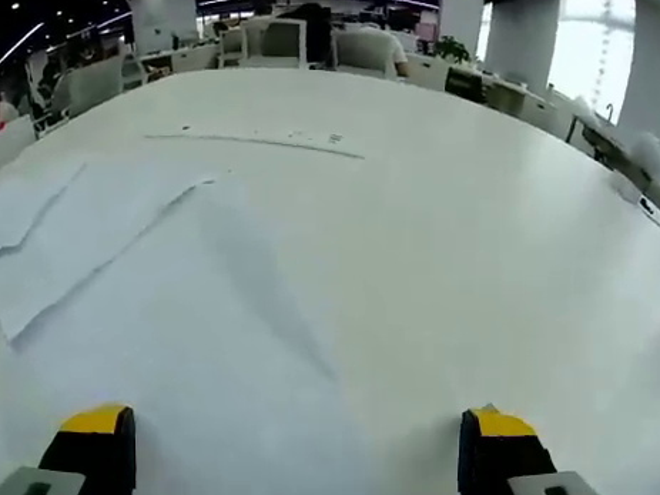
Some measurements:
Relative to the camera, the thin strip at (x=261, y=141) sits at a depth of 12.1in.
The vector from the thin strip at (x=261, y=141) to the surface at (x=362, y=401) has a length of 11.0in.
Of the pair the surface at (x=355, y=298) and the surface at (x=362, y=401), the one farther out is the surface at (x=355, y=298).
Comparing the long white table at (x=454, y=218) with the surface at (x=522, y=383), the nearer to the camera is the surface at (x=522, y=383).
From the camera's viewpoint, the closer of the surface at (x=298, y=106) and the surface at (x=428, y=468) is the surface at (x=428, y=468).
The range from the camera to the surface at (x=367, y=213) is 8.5in.
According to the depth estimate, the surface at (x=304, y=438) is 3.9in from the camera.
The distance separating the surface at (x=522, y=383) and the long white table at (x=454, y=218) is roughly 5.4in.
